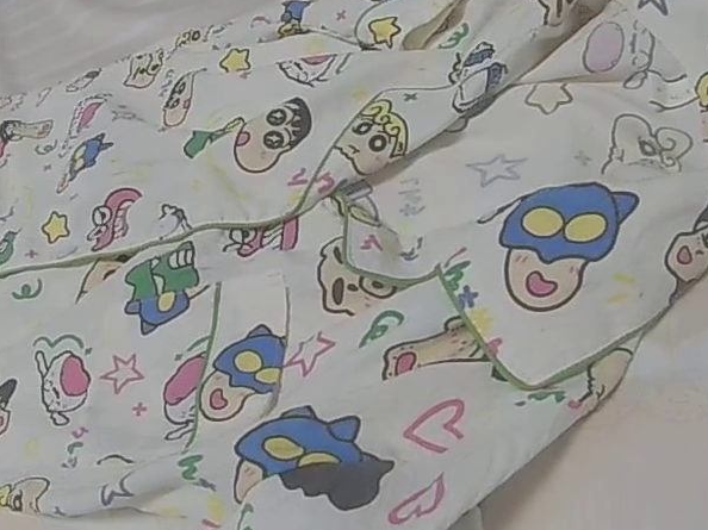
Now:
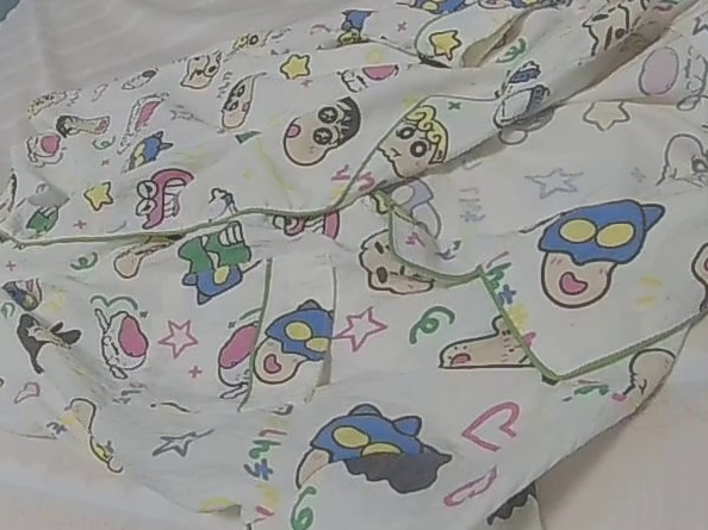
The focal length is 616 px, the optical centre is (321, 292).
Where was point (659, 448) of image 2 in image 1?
[607, 447]
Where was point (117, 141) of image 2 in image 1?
[59, 144]
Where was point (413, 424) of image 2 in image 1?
[350, 426]
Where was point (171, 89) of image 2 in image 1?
[113, 89]
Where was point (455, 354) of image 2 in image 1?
[401, 354]
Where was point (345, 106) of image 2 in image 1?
[293, 106]
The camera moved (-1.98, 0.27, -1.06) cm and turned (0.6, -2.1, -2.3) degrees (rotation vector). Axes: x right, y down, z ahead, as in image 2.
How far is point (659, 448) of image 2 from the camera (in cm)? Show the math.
Match in image 1: (607, 447)
Lens distortion: too large to triangulate
Estimated depth ≈ 20.6 cm
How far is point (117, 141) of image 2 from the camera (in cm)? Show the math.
Match in image 1: (59, 144)
Lens distortion: too large to triangulate
Estimated depth ≈ 49.7 cm
